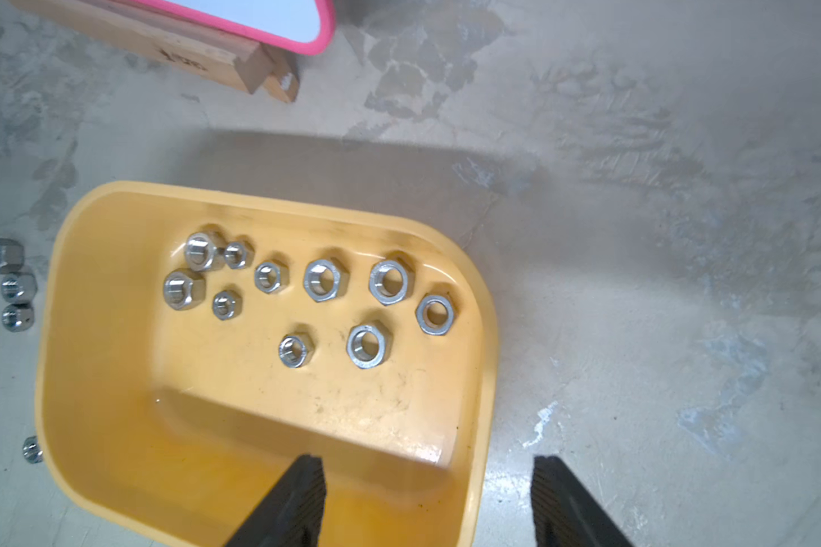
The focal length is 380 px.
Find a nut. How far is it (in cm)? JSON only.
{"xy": [184, 286], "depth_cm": 26.2}
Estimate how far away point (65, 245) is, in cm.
21.0
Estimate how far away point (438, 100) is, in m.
0.230
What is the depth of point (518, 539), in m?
0.214
